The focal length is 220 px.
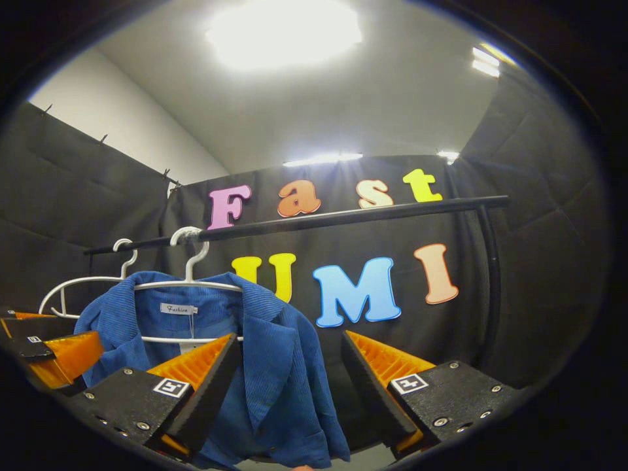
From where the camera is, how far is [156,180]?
1.065m

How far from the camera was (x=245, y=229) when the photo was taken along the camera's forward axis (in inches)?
10.11

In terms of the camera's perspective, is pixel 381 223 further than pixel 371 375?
Yes

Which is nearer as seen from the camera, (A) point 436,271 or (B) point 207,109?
(A) point 436,271

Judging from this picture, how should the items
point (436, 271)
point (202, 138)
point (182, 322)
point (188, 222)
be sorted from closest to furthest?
point (182, 322), point (436, 271), point (188, 222), point (202, 138)

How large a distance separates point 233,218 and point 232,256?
0.765 feet

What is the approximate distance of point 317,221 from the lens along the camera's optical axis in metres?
0.247

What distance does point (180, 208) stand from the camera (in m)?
1.104

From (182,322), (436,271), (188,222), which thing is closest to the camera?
(182,322)

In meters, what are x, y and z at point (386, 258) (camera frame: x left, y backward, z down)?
(-0.317, -0.873, 0.109)

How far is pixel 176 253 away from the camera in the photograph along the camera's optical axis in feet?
3.053

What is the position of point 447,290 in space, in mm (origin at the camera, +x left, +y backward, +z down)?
(-594, -762, 265)

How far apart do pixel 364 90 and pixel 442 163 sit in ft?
3.986

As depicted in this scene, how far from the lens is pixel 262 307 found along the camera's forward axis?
0.268 meters

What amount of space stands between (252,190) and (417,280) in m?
0.984

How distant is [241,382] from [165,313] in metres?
0.166

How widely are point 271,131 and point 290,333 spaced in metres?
2.410

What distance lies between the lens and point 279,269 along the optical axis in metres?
0.923

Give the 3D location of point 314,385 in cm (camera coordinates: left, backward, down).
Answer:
(-1.2, -29.1, 30.9)

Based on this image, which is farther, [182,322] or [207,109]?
[207,109]

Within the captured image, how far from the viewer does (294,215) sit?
102.2 centimetres

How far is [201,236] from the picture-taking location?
0.263 m

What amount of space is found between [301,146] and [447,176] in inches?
74.00
